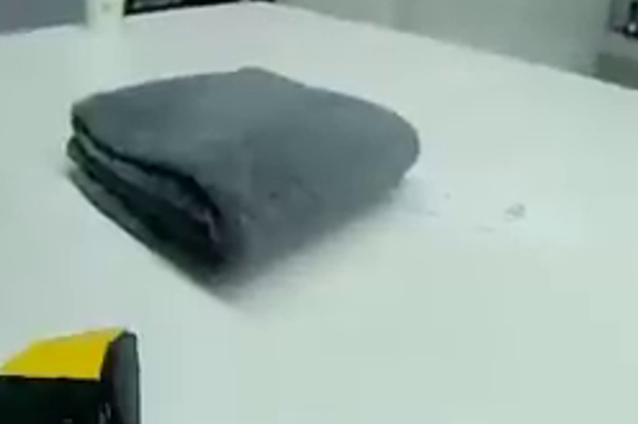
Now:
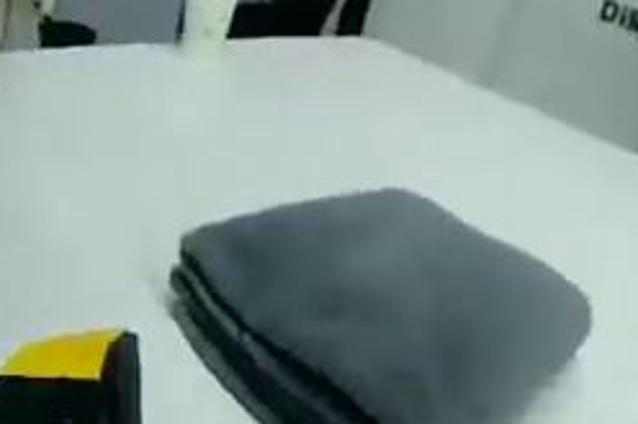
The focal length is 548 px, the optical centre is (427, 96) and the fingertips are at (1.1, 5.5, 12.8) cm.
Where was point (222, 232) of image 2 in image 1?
[104, 97]
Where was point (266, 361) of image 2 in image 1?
[131, 174]
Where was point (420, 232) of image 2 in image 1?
[270, 88]
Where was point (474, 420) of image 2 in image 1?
[311, 201]
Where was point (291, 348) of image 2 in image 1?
[151, 159]
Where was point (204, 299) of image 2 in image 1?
[88, 148]
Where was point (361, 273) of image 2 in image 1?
[213, 113]
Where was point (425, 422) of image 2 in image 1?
[262, 200]
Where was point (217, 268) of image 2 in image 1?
[97, 120]
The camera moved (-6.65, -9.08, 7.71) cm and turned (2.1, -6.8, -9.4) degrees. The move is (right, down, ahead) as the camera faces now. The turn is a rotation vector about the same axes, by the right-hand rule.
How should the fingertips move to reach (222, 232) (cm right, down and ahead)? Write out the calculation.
Same point in image 1: (104, 97)
Lens distortion: too large to triangulate
Depth by eye ≈ 28.1 cm
Right of the camera ≈ -11.4 cm
Down from the camera ≈ 7.5 cm
From the fingertips = (right, down, depth) - fingertips = (-11.4, 7.5, 28.1) - (1.1, 5.5, 12.8) = (-12.5, 2.0, 15.3) cm
Between the fingers? no
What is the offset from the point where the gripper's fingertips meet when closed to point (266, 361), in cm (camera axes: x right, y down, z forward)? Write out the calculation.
Same point in image 1: (131, 174)
Lens distortion: too large to triangulate
Depth by eye ≈ 22.1 cm
Right of the camera ≈ -7.4 cm
Down from the camera ≈ 12.1 cm
From the fingertips = (right, down, depth) - fingertips = (-7.4, 12.1, 22.1) - (1.1, 5.5, 12.8) = (-8.5, 6.6, 9.3) cm
Between the fingers? no
